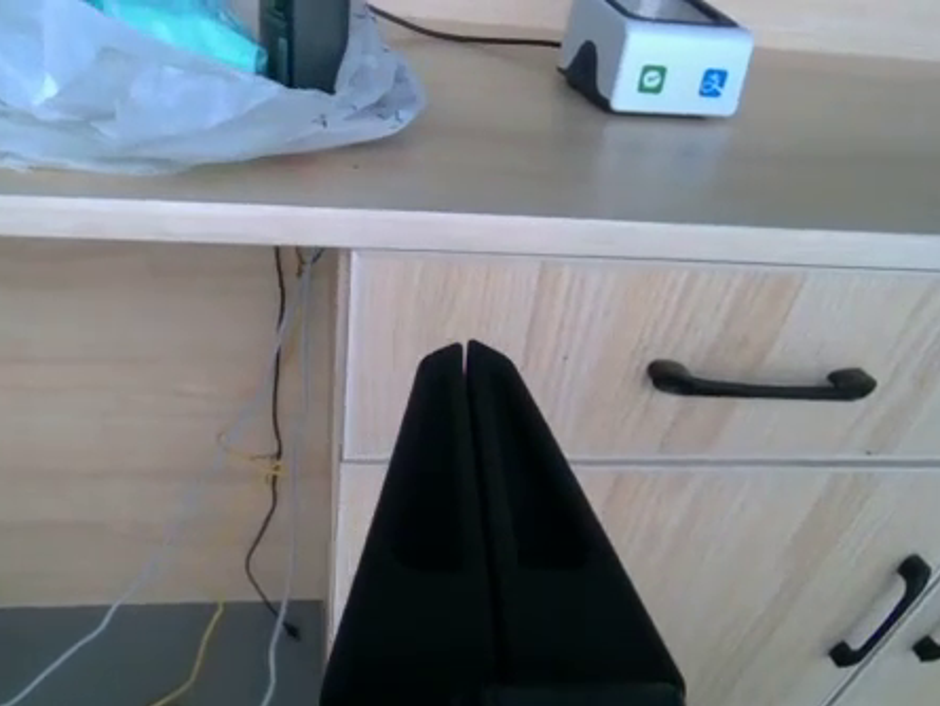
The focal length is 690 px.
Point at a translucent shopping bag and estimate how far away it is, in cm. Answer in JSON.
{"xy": [142, 89], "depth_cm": 25.4}
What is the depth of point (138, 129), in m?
0.284
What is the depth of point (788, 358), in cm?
37.3
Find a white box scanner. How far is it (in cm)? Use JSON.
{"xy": [658, 51], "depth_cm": 42.2}
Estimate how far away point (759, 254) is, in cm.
32.7
